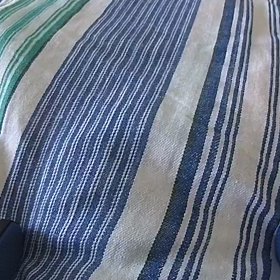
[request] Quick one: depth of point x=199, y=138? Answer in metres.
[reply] Looks like 0.107 m.
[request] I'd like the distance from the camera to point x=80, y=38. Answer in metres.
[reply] Around 0.146 m.
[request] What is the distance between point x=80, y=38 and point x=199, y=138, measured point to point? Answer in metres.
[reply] My estimate is 0.083 m.
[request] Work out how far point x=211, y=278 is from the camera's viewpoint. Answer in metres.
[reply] Close to 0.077 m.
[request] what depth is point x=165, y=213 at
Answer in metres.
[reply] Depth: 0.090 m.
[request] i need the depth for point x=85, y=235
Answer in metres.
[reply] 0.087 m from the camera.
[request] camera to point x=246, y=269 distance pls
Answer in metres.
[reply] Depth: 0.078 m.
